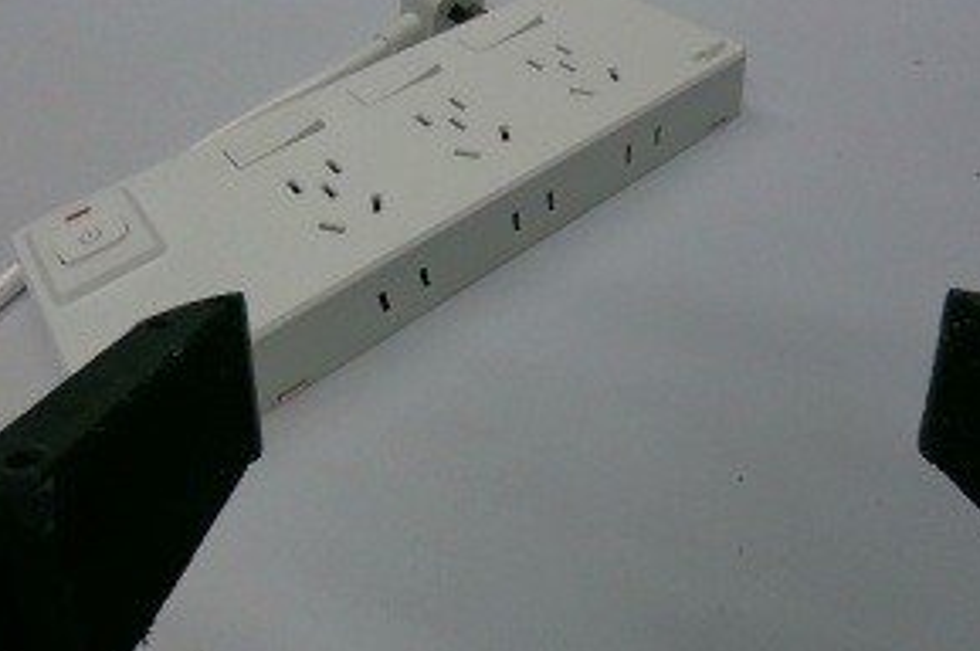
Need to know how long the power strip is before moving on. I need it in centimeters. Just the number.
20.8
